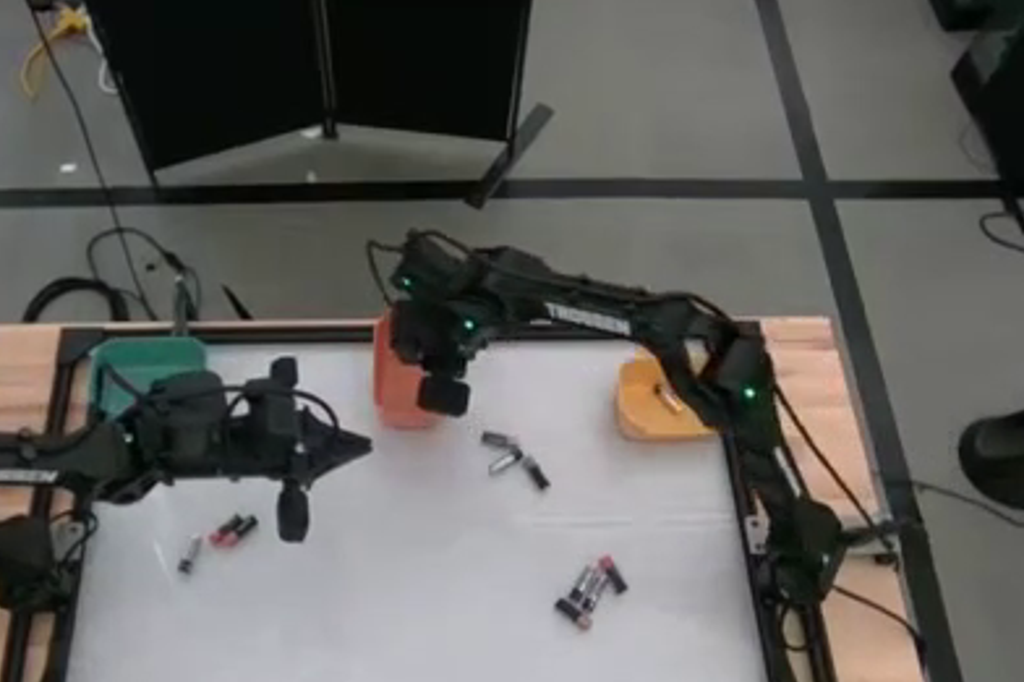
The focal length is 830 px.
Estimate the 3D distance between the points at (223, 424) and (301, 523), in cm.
13.0
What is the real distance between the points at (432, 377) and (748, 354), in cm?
36.8
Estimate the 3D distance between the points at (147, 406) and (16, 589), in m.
0.322
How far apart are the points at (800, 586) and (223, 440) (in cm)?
65.7
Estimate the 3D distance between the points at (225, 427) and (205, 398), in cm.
7.8
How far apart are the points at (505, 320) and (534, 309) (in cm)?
3.8
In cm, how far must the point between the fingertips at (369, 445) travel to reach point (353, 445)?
1.7
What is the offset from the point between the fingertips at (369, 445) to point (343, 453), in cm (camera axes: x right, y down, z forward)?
-2.6, 0.8, -2.1
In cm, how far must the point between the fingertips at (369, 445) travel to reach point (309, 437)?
6.4
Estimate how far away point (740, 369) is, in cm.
77.8
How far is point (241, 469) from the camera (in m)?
0.830
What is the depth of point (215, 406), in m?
0.752
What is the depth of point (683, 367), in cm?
77.5
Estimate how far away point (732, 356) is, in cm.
78.6
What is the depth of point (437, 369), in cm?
102.9
